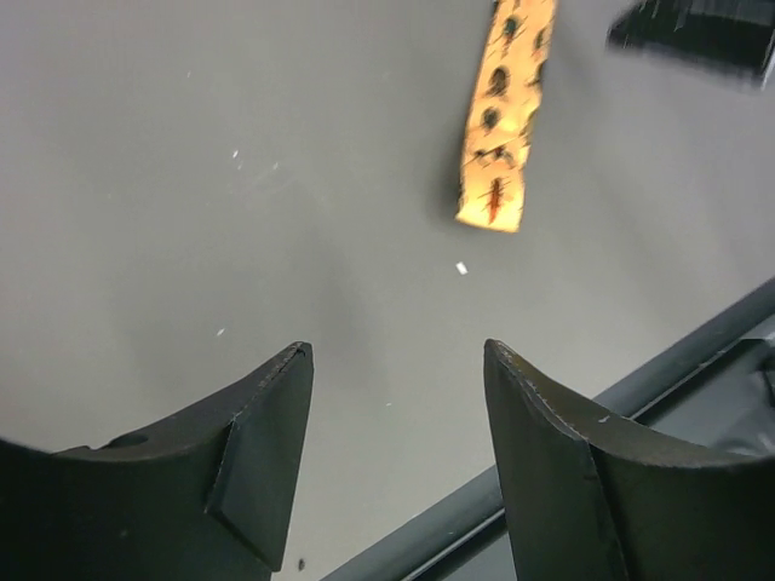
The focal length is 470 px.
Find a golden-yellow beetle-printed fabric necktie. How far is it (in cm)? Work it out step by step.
Location: (506, 93)
Edge pixels: (471, 106), (533, 116)
Apparent size = √((533 - 471)² + (116 - 106)²) = 63 px
Physical size ≈ 4.0 cm
Distance from the camera = focal length × physical size / apparent size = 470 × 4.0 / 63 = 29.8 cm
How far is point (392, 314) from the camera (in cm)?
27.3
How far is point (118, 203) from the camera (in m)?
0.23
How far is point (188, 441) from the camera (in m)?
0.07
